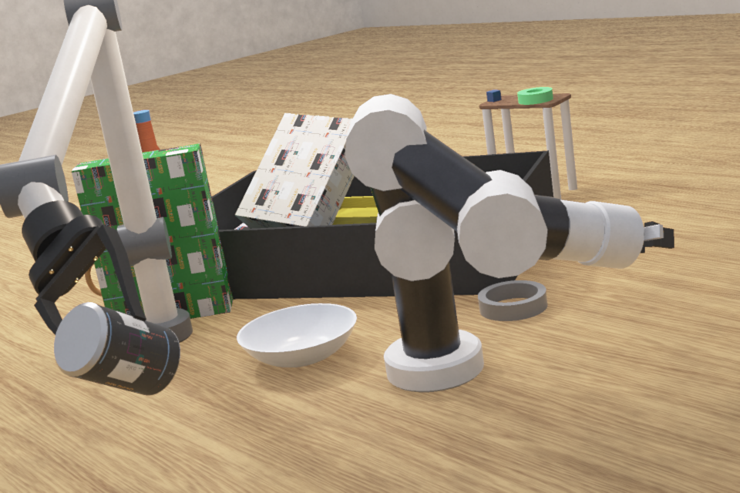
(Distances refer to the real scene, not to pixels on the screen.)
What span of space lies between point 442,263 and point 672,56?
2327 millimetres

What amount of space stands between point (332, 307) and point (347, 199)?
421 mm

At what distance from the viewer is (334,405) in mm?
1320

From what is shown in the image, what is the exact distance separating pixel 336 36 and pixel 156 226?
4026mm

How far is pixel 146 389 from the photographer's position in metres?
1.080

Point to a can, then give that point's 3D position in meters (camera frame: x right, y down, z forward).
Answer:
(116,350), at (-0.245, 0.100, 1.023)

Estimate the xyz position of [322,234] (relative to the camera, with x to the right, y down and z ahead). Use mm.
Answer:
(-75, -19, 1664)

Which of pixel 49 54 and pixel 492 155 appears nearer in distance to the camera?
pixel 492 155

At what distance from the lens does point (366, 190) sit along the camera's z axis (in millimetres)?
2050

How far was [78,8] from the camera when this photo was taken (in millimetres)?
1472

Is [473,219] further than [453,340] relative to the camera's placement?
No

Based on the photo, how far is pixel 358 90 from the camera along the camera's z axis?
3.665 m

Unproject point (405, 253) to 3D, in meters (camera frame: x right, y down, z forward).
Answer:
(0.043, 0.009, 1.266)

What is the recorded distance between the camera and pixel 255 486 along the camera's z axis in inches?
45.58

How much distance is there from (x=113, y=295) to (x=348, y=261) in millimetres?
379

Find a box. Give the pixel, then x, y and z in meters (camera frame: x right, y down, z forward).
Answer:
(300,175), at (-0.118, -0.120, 1.781)

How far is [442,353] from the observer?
132.4cm

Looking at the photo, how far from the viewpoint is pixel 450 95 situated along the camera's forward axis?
10.810ft

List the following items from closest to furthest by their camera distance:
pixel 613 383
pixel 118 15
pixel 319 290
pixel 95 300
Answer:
1. pixel 613 383
2. pixel 118 15
3. pixel 319 290
4. pixel 95 300
